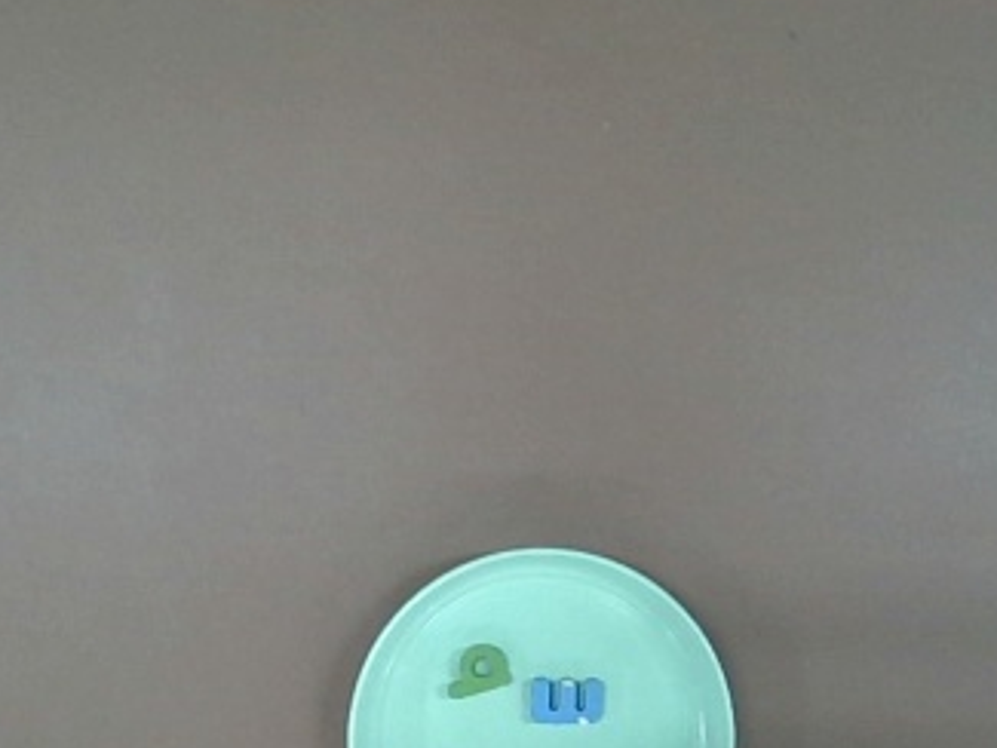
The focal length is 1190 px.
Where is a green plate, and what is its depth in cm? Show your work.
Pixel: (541, 731)
Endpoints: (351, 738), (731, 738)
Span in pixels = 731 - 351 = 380 px
Actual span ≈ 19.7 cm
Distance from the camera = focal length * actual span / span in pixels = 1190 * 19.7 / 380 = 61.7 cm
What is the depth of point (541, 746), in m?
0.635
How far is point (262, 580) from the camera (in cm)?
63.5
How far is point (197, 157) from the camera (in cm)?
62.5
